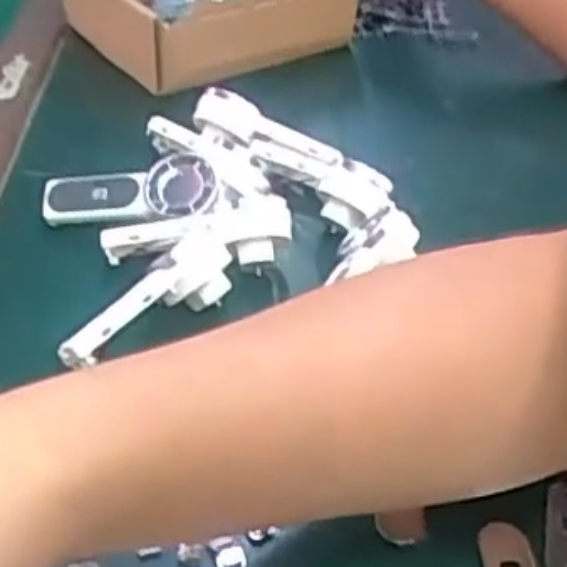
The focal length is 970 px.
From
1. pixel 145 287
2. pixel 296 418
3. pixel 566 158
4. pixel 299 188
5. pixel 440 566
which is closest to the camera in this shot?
pixel 296 418

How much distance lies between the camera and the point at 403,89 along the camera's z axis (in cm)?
68.6

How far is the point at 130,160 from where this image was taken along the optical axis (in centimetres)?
58.9

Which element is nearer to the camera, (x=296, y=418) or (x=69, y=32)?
(x=296, y=418)

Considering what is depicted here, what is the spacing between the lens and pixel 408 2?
0.73 m

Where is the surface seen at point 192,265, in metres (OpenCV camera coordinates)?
(-0.042, -0.008, 0.447)

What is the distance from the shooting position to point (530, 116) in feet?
2.14

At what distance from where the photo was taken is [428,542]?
366mm

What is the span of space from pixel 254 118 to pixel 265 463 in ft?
0.99

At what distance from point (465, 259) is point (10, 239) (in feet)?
0.85

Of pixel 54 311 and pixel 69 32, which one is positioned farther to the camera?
pixel 69 32

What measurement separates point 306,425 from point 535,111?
1.412 feet

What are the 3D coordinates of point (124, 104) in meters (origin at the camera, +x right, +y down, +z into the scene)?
(-0.099, -0.111, 0.614)

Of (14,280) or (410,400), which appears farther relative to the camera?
(14,280)

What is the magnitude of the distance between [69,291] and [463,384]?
22.4cm

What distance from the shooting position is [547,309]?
12.81 inches

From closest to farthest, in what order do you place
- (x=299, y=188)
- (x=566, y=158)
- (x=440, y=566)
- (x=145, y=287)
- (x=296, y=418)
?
1. (x=296, y=418)
2. (x=440, y=566)
3. (x=145, y=287)
4. (x=299, y=188)
5. (x=566, y=158)

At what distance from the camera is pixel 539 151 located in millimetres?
632

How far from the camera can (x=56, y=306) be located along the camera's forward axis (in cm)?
46.3

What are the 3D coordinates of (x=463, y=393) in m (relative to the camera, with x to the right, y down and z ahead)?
(0.060, 0.036, 0.317)

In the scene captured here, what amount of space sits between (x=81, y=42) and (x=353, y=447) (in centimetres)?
44.7

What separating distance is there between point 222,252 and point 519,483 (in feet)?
0.60

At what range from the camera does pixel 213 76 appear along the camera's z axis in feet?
2.16
